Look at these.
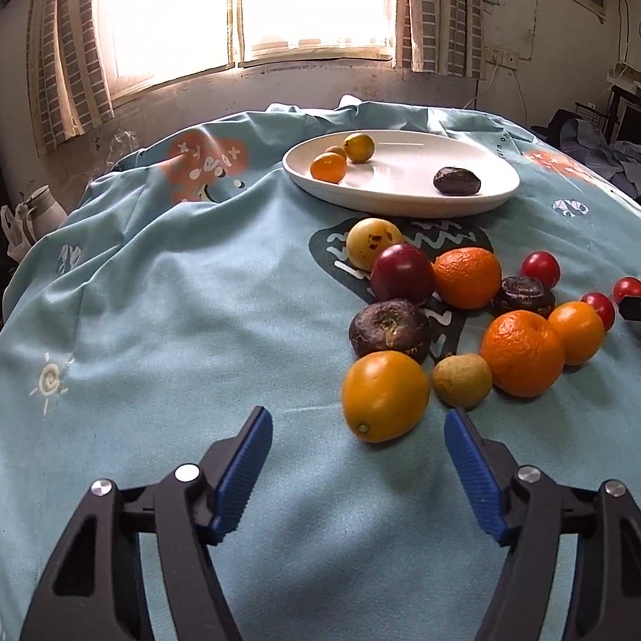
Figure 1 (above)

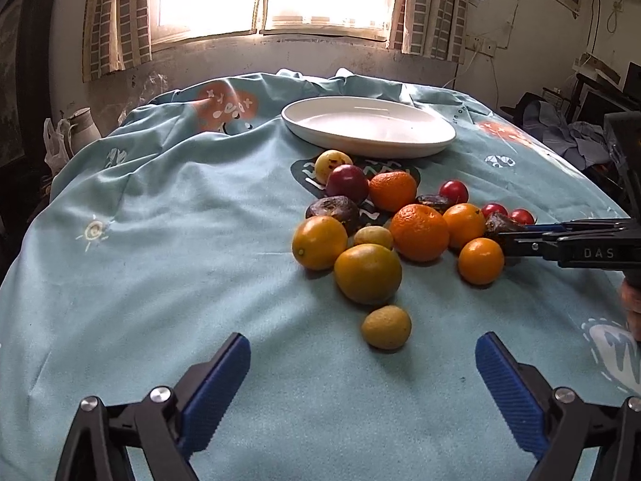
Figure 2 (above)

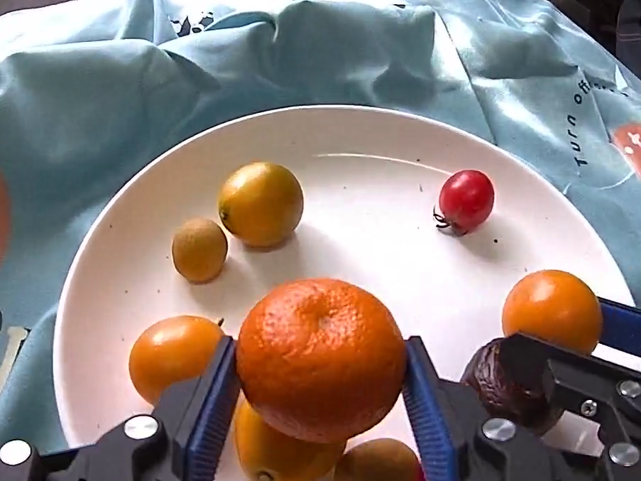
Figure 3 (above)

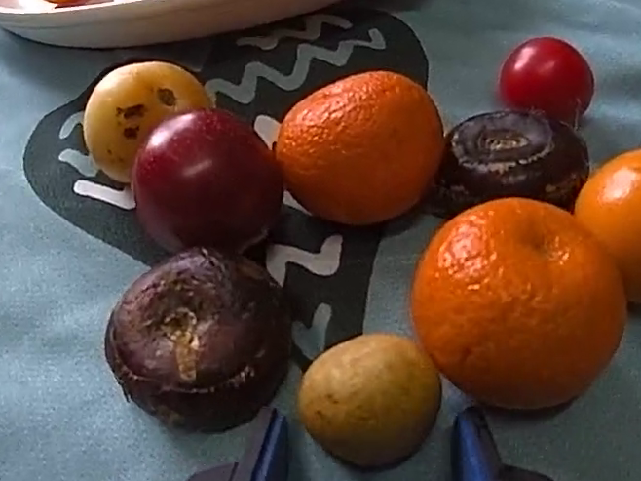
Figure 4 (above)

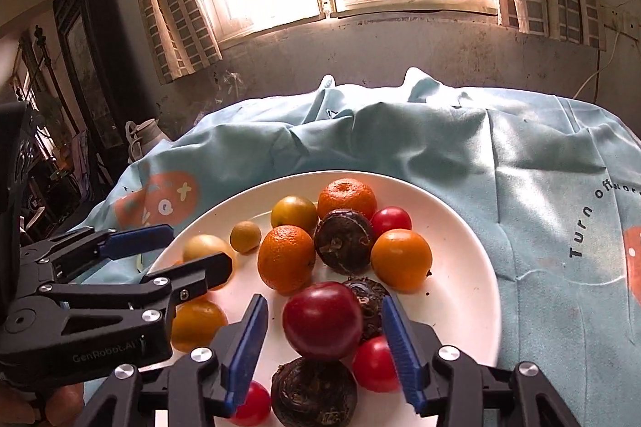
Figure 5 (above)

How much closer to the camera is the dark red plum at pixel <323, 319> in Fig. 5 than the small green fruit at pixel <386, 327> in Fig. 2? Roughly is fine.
39 millimetres
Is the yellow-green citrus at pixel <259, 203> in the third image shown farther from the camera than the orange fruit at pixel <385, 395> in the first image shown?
Yep
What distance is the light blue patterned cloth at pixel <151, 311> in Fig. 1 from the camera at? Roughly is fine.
187 millimetres
